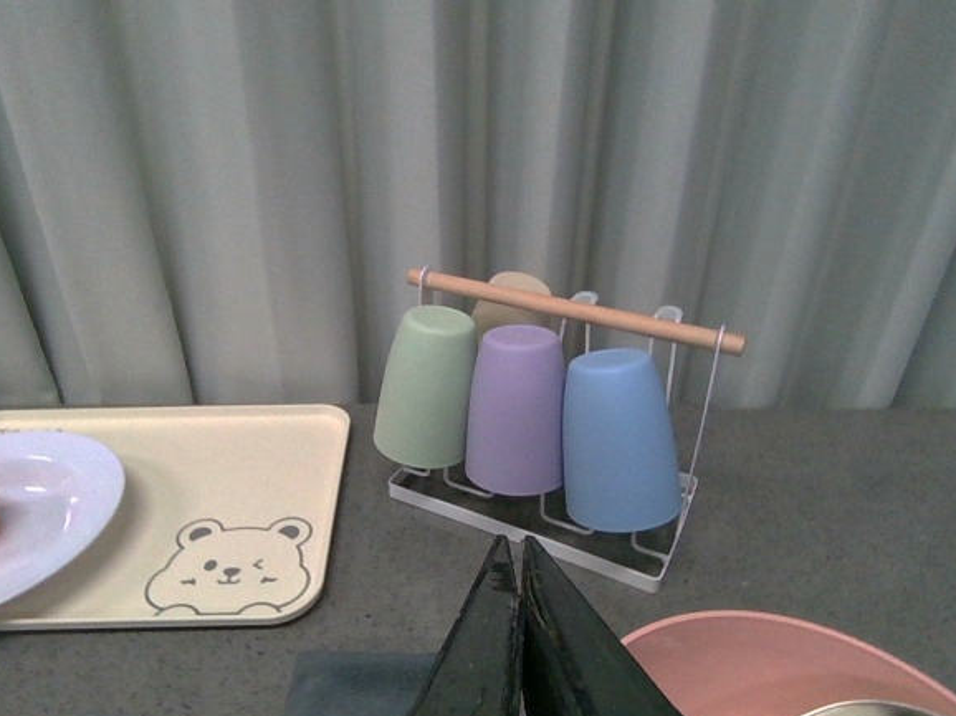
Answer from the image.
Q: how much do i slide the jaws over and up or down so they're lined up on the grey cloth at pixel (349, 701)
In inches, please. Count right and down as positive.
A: -2.5, +10.5
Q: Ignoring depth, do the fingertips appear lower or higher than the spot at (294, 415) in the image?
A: lower
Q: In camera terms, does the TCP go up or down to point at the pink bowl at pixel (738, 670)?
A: down
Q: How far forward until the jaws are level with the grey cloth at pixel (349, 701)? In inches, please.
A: 6.5
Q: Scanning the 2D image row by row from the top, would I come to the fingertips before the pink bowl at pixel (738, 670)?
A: yes
